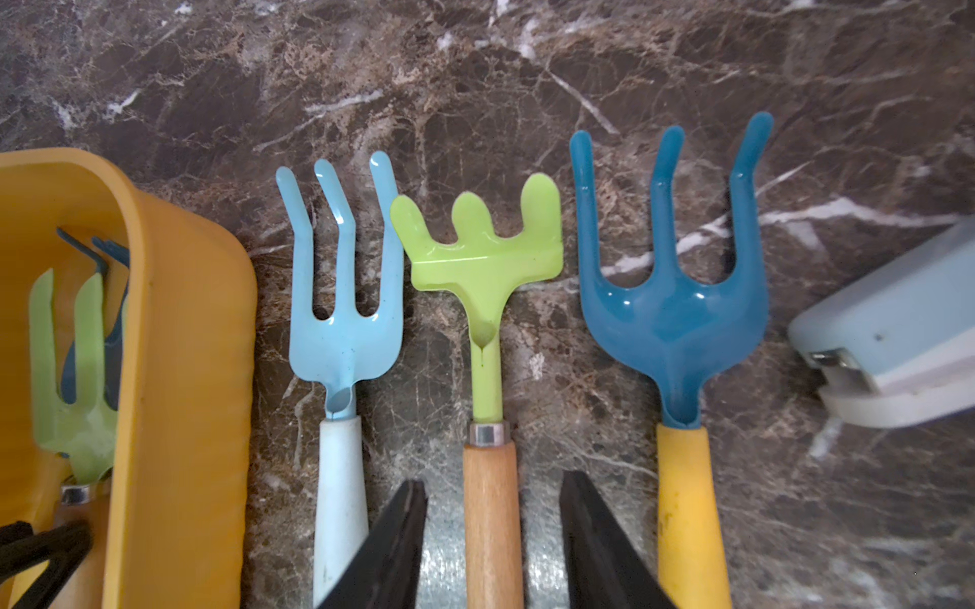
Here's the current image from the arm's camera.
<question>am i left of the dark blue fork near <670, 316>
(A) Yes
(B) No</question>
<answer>(A)</answer>
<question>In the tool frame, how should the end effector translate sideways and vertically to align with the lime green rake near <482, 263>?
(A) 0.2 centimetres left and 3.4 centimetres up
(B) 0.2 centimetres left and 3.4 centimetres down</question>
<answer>(A)</answer>
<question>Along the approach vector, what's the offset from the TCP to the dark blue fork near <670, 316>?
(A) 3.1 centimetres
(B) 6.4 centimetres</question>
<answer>(B)</answer>
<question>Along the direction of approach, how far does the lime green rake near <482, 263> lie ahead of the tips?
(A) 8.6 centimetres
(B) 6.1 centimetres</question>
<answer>(A)</answer>
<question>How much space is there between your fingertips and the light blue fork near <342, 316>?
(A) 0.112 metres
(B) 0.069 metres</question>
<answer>(A)</answer>
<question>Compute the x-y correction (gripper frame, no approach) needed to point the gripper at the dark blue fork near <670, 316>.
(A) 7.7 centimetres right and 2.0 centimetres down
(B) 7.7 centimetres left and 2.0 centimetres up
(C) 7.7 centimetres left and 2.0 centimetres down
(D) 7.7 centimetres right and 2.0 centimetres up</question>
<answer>(D)</answer>
